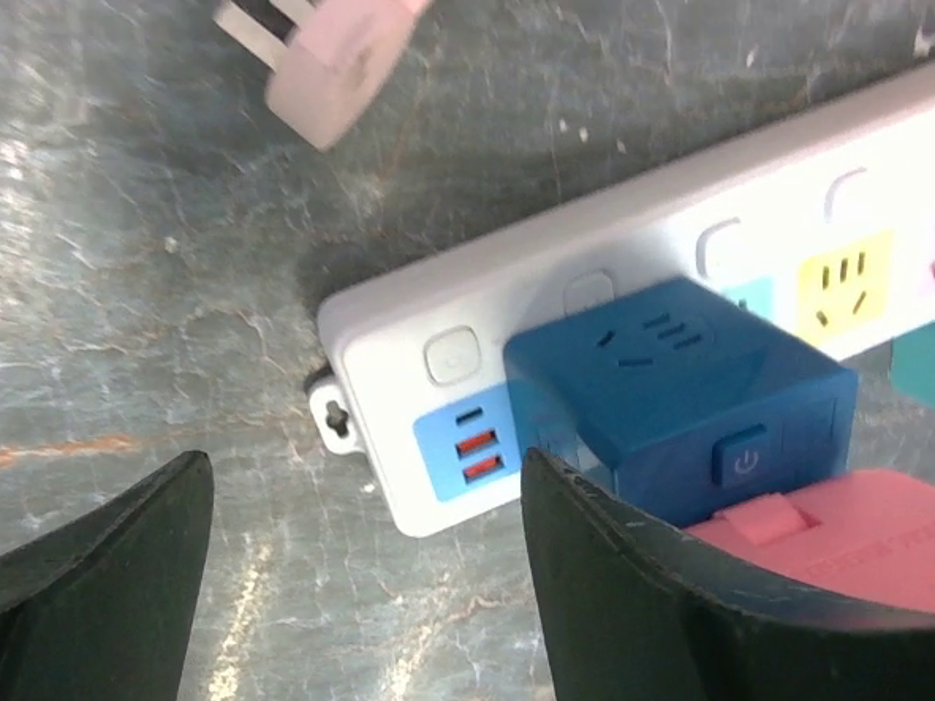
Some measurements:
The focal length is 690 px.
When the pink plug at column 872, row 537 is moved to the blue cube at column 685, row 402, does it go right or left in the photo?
left
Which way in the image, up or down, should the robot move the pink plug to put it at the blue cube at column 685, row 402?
up
